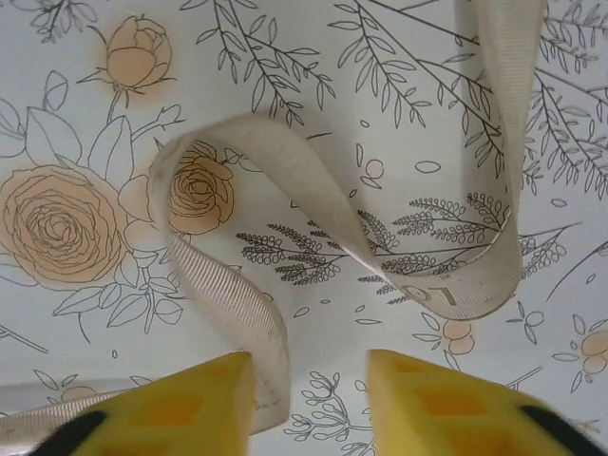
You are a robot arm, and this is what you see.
How far away from the viewer does the spot at pixel (x=275, y=22) sit? In inches, please.
3.9 inches
Work out how far the spot at pixel (x=20, y=241) is from the camera's viewpoint. In inches, please.
4.5 inches
How distant is the spot at pixel (x=275, y=22) from the spot at pixel (x=92, y=309)? In inches, please.
4.2 inches
Between the spot at pixel (x=559, y=299) and the spot at pixel (x=562, y=429), which is nearer the lens?
the spot at pixel (x=562, y=429)
